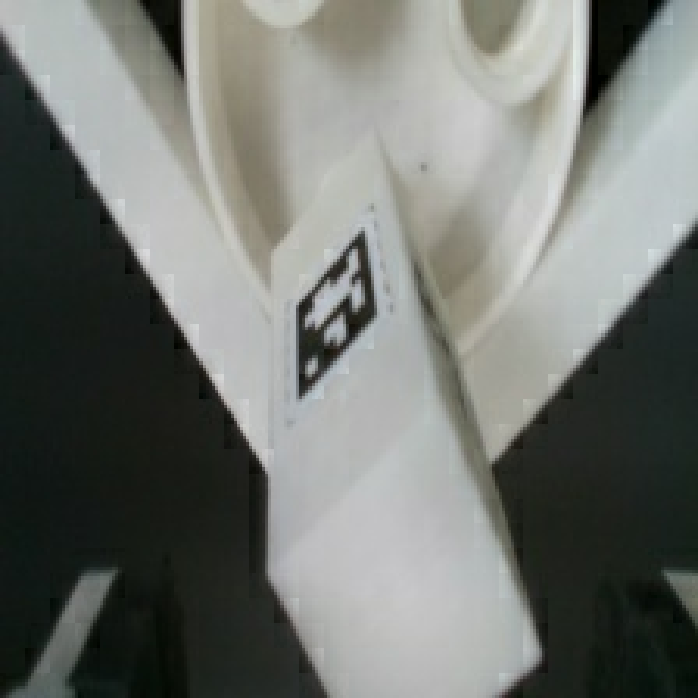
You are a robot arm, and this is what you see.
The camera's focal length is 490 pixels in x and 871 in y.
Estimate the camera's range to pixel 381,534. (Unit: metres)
about 0.084 metres

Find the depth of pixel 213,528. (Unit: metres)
about 0.192 metres

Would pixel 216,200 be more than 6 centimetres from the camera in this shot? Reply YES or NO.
YES

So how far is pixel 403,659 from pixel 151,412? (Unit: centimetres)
about 12.5 centimetres

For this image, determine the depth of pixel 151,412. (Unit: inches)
about 7.1 inches

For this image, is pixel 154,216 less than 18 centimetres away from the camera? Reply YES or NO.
YES

